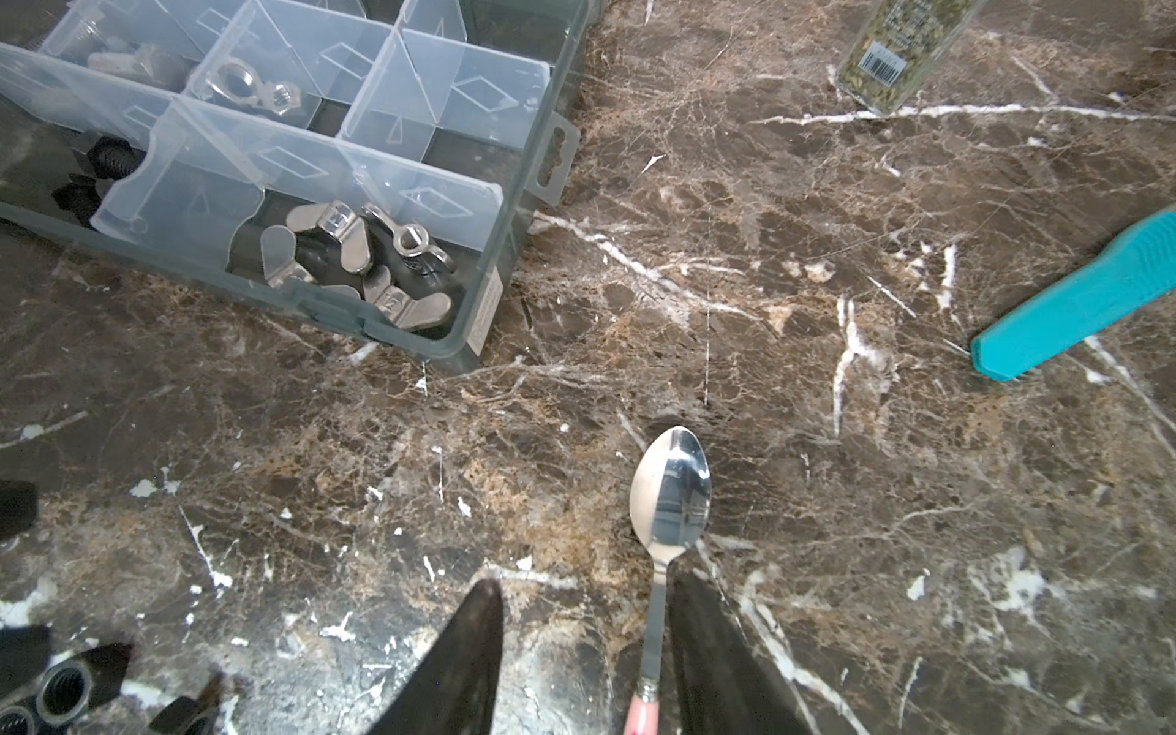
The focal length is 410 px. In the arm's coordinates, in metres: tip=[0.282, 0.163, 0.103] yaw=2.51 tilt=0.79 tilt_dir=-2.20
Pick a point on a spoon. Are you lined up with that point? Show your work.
Spoon: at (671, 503)
Going straight down, the gripper lands at: (585, 556)
Gap right in the image ≈ 0.036 m
Gap up in the image ≈ 0.020 m
Image right, in the arm's axes = (cos(yaw), sin(yaw)) = (cos(2.51), sin(2.51)) = (-0.807, 0.590)
Image up, in the arm's axes = (-sin(yaw), cos(yaw)) = (-0.590, -0.807)
Move = gap right × image right + gap up × image up = 0.036 × (-0.807, 0.590) + 0.020 × (-0.590, -0.807) = (-0.041, 0.005) m
Target = tip + move = (0.282, 0.163) + (-0.041, 0.005) = (0.241, 0.168) m
Length of the move = √((-0.041)² + 0.005²) = 0.041 m
Lined up (within 0.02 m)? 0.041 ≥ 0.02, so no
